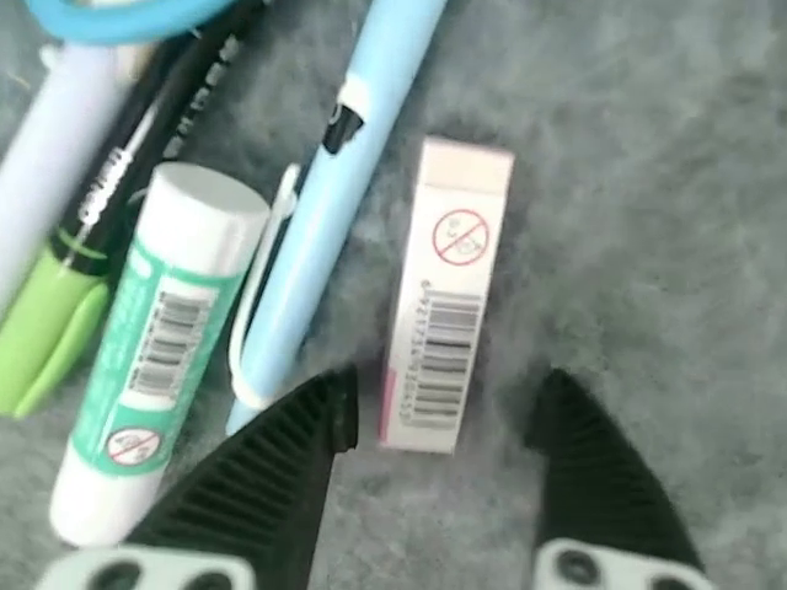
the small boxed eraser z-depth = 0.108 m
the small boxed eraser width across = 0.017 m
max dimension of the small boxed eraser = 0.064 m
measured depth of the blue pen = 0.096 m
